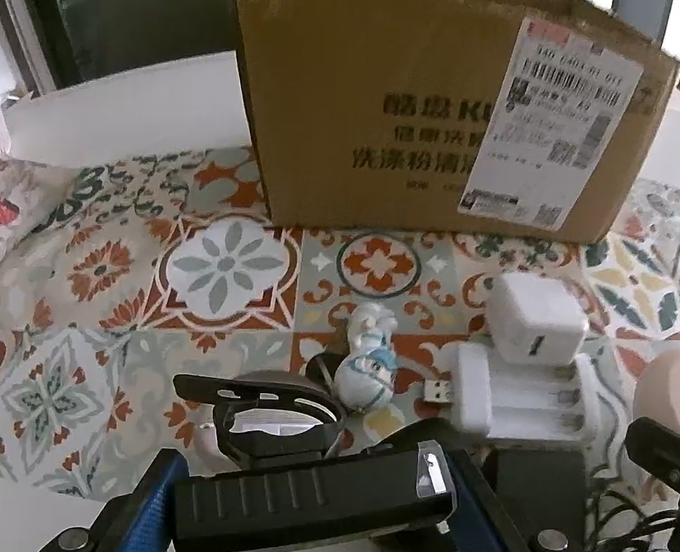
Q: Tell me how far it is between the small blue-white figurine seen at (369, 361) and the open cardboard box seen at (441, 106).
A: approximately 129 millimetres
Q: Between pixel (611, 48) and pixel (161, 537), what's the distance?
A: approximately 258 millimetres
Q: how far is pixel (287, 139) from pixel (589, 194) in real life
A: approximately 181 millimetres
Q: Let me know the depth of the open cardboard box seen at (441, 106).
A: approximately 197 millimetres
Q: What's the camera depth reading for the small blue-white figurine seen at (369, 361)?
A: approximately 180 millimetres
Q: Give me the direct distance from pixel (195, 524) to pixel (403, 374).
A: approximately 142 millimetres
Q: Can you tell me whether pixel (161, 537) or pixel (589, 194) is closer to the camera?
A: pixel (161, 537)
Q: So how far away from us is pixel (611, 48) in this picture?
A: approximately 155 millimetres
